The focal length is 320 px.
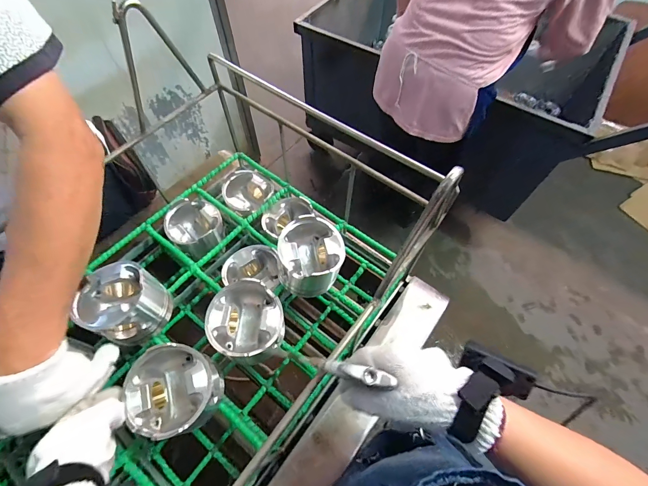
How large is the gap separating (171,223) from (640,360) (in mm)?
1867

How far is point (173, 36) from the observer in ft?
3.529

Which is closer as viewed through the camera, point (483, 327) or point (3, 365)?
point (3, 365)

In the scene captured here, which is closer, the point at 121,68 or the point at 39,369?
the point at 39,369

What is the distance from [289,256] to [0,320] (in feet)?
1.110

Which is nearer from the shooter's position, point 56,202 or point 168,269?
point 56,202

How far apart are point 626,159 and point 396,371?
2354 mm

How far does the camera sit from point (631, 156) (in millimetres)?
1811

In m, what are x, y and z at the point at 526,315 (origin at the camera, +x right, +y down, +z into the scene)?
(0.865, 0.311, 1.364)

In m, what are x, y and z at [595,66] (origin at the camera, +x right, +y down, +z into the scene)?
(1.087, -0.705, 1.276)

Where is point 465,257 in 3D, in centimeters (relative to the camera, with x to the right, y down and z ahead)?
(66.9, 7.0, 151.4)

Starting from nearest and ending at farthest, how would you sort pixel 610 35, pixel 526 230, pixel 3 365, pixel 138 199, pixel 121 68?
pixel 3 365, pixel 138 199, pixel 121 68, pixel 610 35, pixel 526 230

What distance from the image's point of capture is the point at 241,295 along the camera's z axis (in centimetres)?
52.6

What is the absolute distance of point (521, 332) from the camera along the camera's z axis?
133.6cm

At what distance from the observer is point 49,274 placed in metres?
0.333

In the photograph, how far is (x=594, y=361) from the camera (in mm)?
1319

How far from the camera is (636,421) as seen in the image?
1.191 m

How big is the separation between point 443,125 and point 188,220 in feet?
2.346

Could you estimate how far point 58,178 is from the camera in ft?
1.115

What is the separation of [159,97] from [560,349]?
1.823 metres

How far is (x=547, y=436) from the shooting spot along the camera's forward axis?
0.959 feet

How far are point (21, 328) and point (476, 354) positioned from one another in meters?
0.473

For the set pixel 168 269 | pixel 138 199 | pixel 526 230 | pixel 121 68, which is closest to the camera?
pixel 138 199
